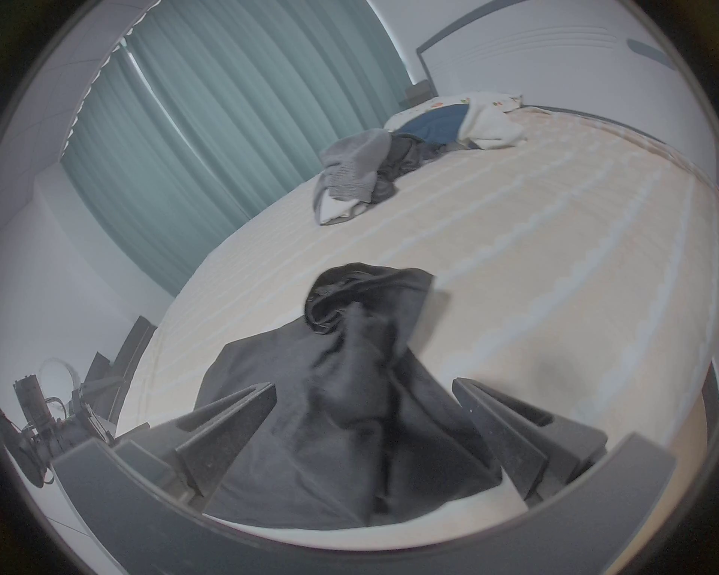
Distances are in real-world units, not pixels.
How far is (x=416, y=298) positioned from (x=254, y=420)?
0.128 meters

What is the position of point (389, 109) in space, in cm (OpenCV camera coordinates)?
(23.5, -136.8, 115.3)

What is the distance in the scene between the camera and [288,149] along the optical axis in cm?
121.7

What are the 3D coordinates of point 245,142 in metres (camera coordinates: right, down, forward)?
(-0.847, -1.093, 1.108)

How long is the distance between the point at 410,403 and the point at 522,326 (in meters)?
0.096

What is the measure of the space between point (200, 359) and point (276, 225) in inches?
19.53

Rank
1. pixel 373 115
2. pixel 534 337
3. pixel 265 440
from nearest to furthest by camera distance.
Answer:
pixel 534 337
pixel 265 440
pixel 373 115

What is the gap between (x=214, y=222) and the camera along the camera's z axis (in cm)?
146.3

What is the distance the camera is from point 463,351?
12.6cm

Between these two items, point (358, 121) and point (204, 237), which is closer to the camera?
point (358, 121)

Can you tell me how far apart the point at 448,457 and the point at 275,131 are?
173.6 cm

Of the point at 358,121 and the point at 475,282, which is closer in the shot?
the point at 475,282

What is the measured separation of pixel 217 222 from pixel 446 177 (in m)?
1.894

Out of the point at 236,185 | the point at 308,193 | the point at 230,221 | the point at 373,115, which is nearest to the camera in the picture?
the point at 308,193

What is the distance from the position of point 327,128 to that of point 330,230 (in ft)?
4.374

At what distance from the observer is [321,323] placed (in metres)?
0.162

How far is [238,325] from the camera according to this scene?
0.307 m

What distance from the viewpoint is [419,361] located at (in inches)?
5.43

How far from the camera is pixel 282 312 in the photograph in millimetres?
265

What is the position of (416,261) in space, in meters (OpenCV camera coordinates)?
(0.063, -0.030, 0.207)

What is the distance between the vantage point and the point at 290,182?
1.385 metres

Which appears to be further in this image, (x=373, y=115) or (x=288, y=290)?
(x=373, y=115)

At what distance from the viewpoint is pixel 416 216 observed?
26.3 centimetres
